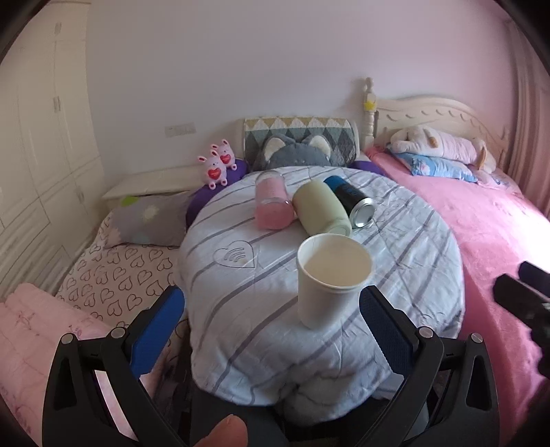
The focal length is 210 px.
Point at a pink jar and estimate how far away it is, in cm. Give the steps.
Location: (274, 213)
Edge pixels: (255, 199), (289, 199)
Size in pixels = 289 - 255 = 34 px
Actual size ≈ 5.7 cm
Distance from the camera = focal length * actual size / size in pixels = 210 * 5.7 / 34 = 35.2 cm
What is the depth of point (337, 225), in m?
0.30
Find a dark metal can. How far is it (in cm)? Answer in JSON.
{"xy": [360, 207], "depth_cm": 34.4}
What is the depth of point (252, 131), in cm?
115.9
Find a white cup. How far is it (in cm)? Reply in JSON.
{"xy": [335, 266], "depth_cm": 20.5}
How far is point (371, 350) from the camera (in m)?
0.19
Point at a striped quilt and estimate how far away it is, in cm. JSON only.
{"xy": [254, 354], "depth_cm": 23.0}
